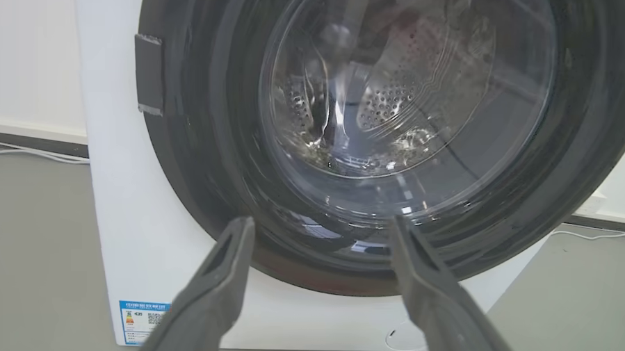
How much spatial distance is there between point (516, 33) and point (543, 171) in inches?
6.08

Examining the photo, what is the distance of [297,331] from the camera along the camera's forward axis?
1.603 ft

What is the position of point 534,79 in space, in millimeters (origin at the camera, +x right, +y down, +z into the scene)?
(229, -99, 336)

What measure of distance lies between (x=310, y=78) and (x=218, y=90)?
9.4 centimetres

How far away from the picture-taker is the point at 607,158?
0.340 meters

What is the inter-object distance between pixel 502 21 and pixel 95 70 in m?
0.372

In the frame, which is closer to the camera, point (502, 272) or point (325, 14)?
point (325, 14)

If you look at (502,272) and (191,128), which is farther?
(502,272)

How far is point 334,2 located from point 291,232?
232 mm

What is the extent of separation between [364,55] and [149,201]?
26.8 centimetres

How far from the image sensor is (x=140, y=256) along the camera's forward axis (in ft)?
1.280

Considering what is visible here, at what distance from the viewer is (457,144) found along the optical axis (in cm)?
39.2

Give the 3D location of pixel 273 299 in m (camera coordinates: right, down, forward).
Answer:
(-0.053, 0.166, 0.448)

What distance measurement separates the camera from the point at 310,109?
351 millimetres

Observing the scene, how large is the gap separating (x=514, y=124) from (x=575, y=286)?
631mm

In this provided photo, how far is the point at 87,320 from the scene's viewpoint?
52.1 centimetres

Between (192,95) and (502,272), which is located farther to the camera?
(502,272)

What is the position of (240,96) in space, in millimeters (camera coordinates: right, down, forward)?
(-65, -70, 302)

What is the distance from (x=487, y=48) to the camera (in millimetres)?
337

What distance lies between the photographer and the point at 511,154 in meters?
0.376

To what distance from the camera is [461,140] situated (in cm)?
38.9
